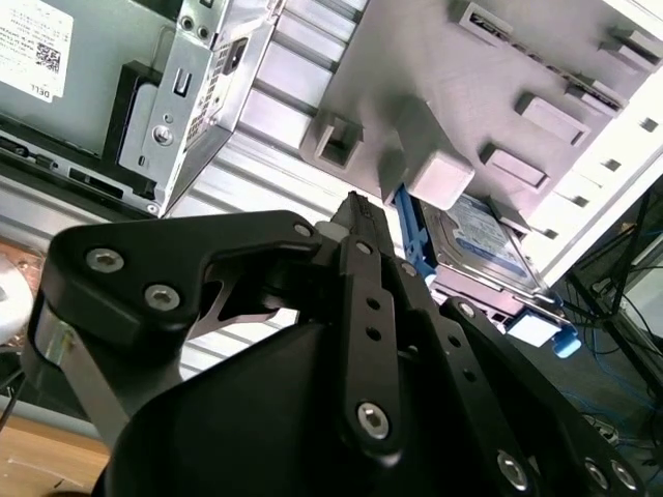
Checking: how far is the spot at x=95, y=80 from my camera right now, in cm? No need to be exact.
The camera is 19 cm from the spot at x=95, y=80.
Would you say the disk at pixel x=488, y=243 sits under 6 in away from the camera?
No.
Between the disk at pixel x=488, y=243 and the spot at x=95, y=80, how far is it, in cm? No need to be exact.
I get 25 cm.
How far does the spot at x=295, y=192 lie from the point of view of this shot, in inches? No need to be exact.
Somewhere near 15 in.
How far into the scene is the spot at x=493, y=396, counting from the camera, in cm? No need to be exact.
The spot at x=493, y=396 sits about 8 cm away.
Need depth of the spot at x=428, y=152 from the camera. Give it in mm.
Depth: 218 mm.
